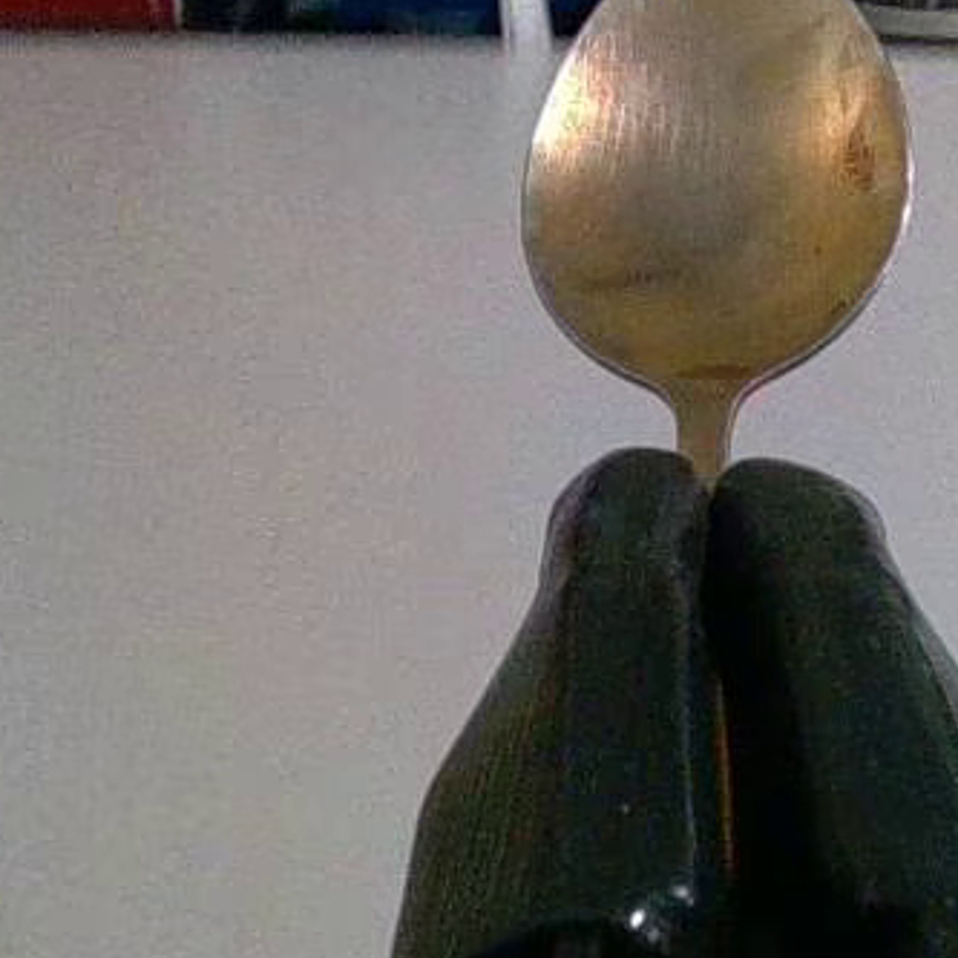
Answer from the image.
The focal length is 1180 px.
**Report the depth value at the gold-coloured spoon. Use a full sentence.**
The gold-coloured spoon appears at a camera distance of 131 millimetres.

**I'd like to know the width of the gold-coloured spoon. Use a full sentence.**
The gold-coloured spoon is roughly 46 millimetres across.

